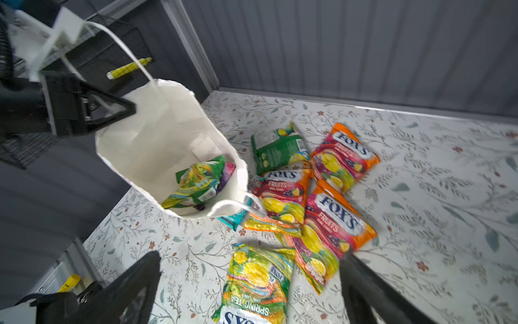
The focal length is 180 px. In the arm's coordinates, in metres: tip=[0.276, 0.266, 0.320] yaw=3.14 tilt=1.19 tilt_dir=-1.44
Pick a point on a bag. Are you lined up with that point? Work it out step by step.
Bag: pixel (156, 134)
Where the gripper would land if it went straight down: (301, 302)
Gap right in the picture: about -0.210 m
Gap up in the picture: about 0.242 m
Picture right, in the arm's axes = (cos(yaw), sin(yaw)) = (cos(3.14), sin(3.14)) = (-1.000, 0.002)
Picture up, in the arm's axes = (-sin(yaw), cos(yaw)) = (-0.002, -1.000)
Move = gap right * picture right + gap up * picture up = -0.210 * (-1.000, 0.002) + 0.242 * (-0.002, -1.000) = (0.210, -0.242) m
Goal = tip + move = (0.276, 0.266) + (0.210, -0.242) = (0.486, 0.024) m
Distance to move = sqrt(0.210^2 + (-0.242)^2) = 0.320 m
Lined up (within 0.02 m)? 0.320 >= 0.02, so no
